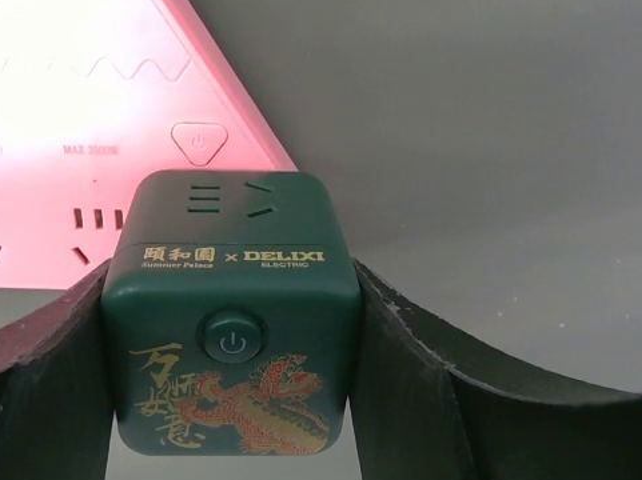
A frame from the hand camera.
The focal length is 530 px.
Operator: Determine the physical width of the dark green cube plug. Answer in cm. Leave out the unit.
Robot: 5.4
Operator: From the camera, how far is the pink power strip, in cm? Leave out the unit.
Robot: 13.9
